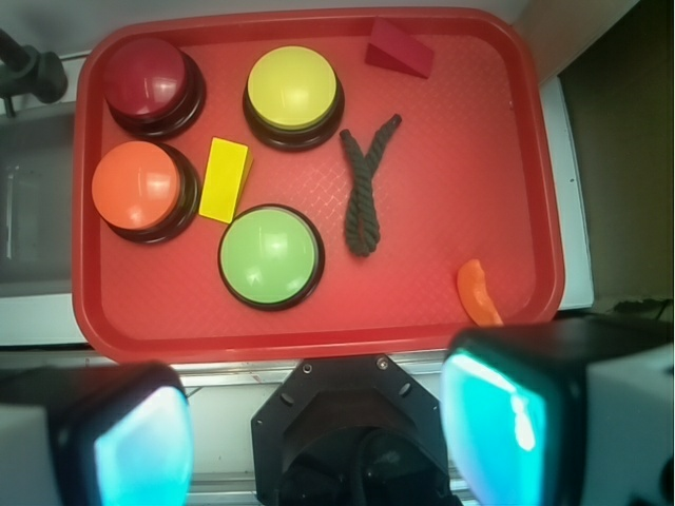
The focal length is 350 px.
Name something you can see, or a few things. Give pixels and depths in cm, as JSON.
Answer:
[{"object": "yellow button", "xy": [292, 93], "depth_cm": 27.5}, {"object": "red wedge", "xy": [398, 49], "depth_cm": 30.5}, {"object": "green button", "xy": [269, 256], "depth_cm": 26.5}, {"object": "orange crescent", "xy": [479, 292], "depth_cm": 28.8}, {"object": "yellow wedge", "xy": [227, 179], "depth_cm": 28.7}]

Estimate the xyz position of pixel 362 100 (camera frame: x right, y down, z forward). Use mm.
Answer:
(38, -142, 310)

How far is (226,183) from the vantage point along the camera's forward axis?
0.287 metres

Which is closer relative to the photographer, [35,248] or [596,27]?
[596,27]

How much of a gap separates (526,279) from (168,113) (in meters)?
0.341

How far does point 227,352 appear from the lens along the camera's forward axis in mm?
281

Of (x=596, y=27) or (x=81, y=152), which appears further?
(x=81, y=152)

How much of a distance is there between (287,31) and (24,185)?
0.940 feet

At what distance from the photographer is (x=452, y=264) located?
11.79 inches

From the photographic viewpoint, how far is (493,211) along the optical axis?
30.4 centimetres

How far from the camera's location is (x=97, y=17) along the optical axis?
29.5 cm

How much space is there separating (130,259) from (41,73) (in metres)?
0.187

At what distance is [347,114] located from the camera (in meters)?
0.309

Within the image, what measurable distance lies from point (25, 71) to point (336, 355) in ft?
1.189

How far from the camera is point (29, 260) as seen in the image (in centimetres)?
30.2

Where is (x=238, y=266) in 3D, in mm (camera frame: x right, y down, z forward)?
(-62, 6, 266)

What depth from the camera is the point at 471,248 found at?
0.301m

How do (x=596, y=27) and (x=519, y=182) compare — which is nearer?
(x=596, y=27)
